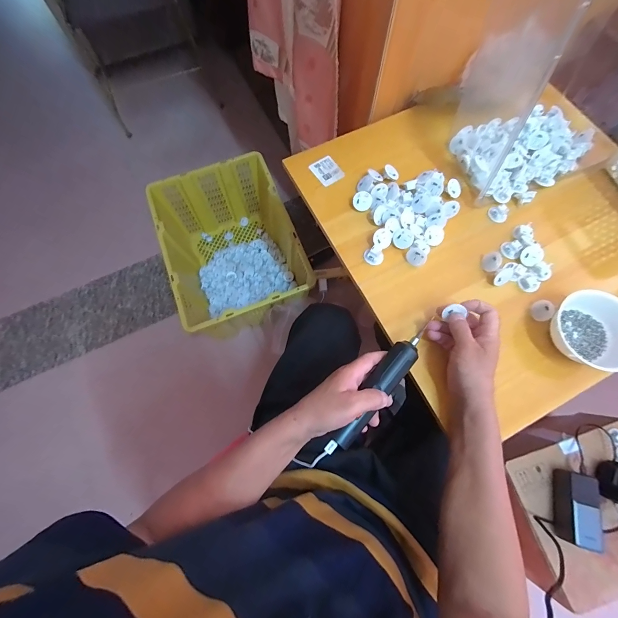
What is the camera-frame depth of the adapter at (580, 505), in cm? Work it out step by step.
Edges: (576, 472), (578, 546)
True size across the line of sight ≈ 14.8 cm
Size in pixels = √((578 − 576)² + (546 − 472)²) = 74 px
Focal length ≈ 300 px
Distance = focal length × true size ÷ size in pixels = 300 × 14.8 ÷ 74 = 60.0 cm
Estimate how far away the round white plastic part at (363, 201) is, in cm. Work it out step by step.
Edges: (362, 190), (362, 212)
True size across the line of sight ≈ 3.8 cm
Size in pixels = 212 − 190 = 22 px
Distance = focal length × true size ÷ size in pixels = 300 × 3.8 ÷ 22 = 51.8 cm
